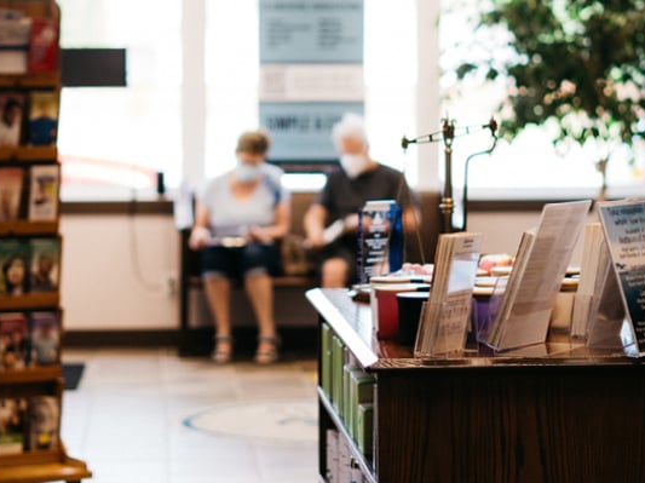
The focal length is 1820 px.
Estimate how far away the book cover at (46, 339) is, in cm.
608.2
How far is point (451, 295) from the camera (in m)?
4.129
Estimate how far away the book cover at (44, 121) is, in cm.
590.6
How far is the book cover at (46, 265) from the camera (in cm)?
600.4
